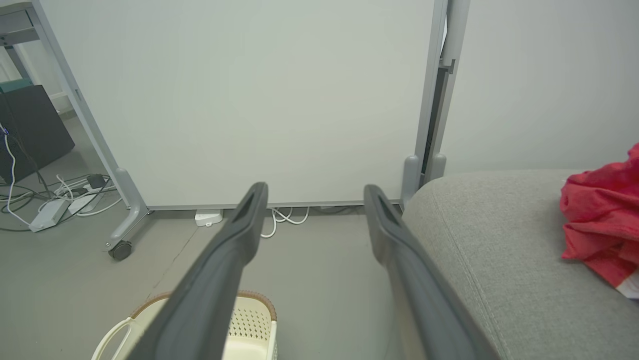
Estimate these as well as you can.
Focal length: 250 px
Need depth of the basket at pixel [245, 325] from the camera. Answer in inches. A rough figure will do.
20 inches
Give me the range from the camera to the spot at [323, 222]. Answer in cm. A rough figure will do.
87 centimeters
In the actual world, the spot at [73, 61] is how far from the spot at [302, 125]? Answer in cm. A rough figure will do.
65 centimeters
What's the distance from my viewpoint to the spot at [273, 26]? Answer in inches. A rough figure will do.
22 inches
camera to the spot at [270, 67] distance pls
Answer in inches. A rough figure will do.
24 inches
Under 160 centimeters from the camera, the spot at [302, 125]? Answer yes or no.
Yes
